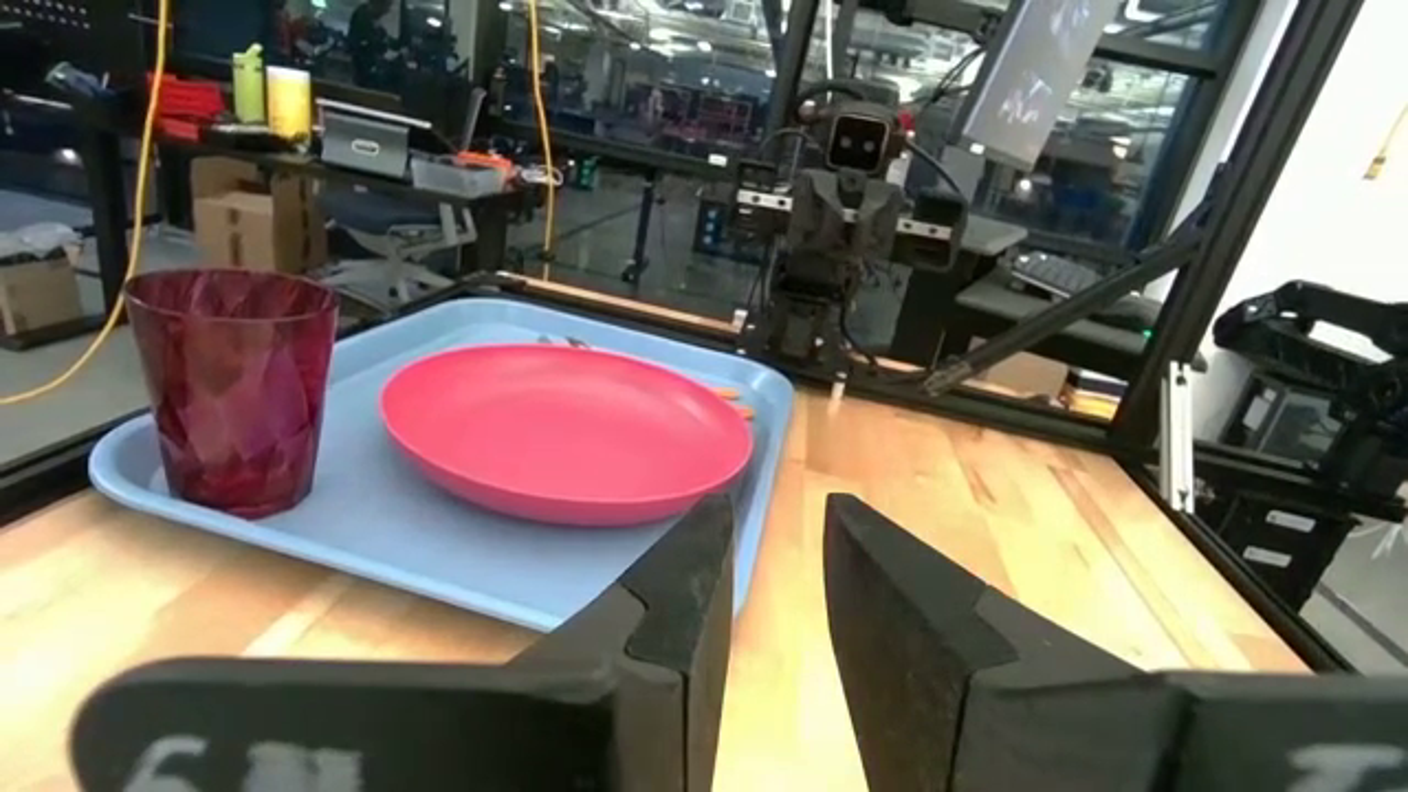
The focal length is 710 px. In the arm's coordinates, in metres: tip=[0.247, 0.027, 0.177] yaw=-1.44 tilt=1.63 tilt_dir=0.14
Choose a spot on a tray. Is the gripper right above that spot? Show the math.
Tray: at (379, 526)
Spot straight below the gripper: below the picture
Error right in the picture ≈ -0.163 m
Error up in the picture ≈ 0.263 m
Picture right, in the arm's axes = (cos(yaw), sin(yaw)) = (cos(-1.44), sin(-1.44)) = (0.130, -0.991)
Picture up, in the arm's axes = (-sin(yaw), cos(yaw)) = (0.991, 0.130)
Move = error right × picture right + error up × picture up = -0.163 × (0.130, -0.991) + 0.263 × (0.991, 0.130) = (0.239, 0.196) m
Target = tip + move = (0.247, 0.027) + (0.239, 0.196) = (0.486, 0.223) m
Length of the move = √(0.239² + 0.196²) = 0.309 m
Lined up (within 0.02 m)? 0.309 ≥ 0.02, so no
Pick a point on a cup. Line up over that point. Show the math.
Cup: at (232, 326)
Spot straight below the gripper: below the picture
Error right in the picture ≈ -0.227 m
Error up in the picture ≈ 0.229 m
Picture right, in the arm's axes = (cos(yaw), sin(yaw)) = (cos(-1.44), sin(-1.44)) = (0.130, -0.991)
Picture up, in the arm's axes = (-sin(yaw), cos(yaw)) = (0.991, 0.130)
Move = error right × picture right + error up × picture up = -0.227 × (0.130, -0.991) + 0.229 × (0.991, 0.130) = (0.197, 0.255) m
Target = tip + move = (0.247, 0.027) + (0.197, 0.255) = (0.444, 0.282) m
Length of the move = √(0.197² + 0.255²) = 0.322 m
Already lined up (within 0.02 m)? 0.322 ≥ 0.02, so no
